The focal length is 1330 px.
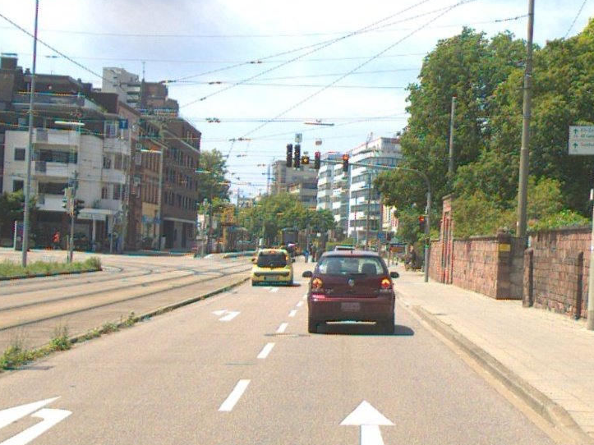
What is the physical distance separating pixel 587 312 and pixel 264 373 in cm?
1356

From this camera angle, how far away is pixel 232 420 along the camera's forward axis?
38.5 ft

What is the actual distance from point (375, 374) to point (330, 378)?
31.0 inches

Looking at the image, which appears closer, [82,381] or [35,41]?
[82,381]

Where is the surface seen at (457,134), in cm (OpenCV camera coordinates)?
(903, -474, 7443)

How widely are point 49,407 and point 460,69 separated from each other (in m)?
67.5

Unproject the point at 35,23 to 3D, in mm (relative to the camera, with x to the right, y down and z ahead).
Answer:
(-9773, -7116, 50828)

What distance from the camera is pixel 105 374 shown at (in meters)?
16.0

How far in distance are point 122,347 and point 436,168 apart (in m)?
57.4

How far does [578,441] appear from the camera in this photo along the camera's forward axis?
1052 centimetres

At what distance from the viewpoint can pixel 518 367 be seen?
625 inches

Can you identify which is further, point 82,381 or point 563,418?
point 82,381

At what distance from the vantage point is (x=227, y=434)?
10882 millimetres

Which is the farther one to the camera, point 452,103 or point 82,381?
point 452,103

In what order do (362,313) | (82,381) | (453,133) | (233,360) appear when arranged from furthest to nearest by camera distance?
1. (453,133)
2. (362,313)
3. (233,360)
4. (82,381)

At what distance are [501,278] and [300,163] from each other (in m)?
25.5

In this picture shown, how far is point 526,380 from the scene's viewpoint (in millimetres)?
14449

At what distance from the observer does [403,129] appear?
7958 centimetres

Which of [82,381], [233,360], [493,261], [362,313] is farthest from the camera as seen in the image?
[493,261]

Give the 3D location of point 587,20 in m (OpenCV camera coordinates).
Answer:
(15.73, -10.46, 71.27)

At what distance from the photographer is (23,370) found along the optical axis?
16.3 meters

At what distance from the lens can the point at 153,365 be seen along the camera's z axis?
1692cm

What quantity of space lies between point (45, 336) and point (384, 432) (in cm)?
1096
